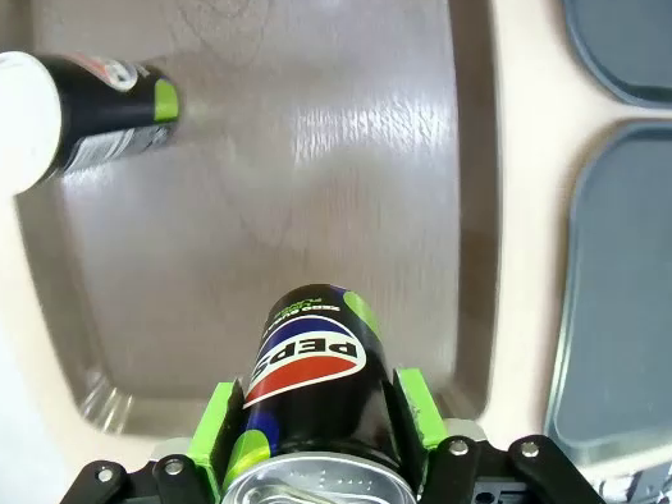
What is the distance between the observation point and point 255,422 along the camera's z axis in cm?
10.7

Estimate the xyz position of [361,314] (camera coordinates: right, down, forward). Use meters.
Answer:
(0.010, 0.024, 0.178)

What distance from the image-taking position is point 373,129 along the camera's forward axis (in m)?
0.245

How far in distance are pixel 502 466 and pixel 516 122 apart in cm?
20.4

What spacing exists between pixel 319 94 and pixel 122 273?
167 mm

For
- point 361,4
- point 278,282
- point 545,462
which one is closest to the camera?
point 545,462

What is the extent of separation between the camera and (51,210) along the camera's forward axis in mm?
260

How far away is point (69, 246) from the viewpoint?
0.271m

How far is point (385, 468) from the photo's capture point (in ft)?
0.302

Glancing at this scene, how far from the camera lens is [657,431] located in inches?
12.46

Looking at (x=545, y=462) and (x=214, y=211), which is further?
(x=214, y=211)

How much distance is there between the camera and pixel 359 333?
0.154 m

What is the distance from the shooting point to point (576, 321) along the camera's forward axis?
0.282 meters

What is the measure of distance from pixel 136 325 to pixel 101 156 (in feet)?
0.493

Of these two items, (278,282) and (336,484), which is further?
(278,282)

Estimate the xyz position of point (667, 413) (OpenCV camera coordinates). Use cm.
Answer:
(29.0, 13.6, 31.1)

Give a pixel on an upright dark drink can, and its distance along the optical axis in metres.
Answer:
(307, 371), 0.123 metres

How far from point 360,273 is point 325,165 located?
0.219ft
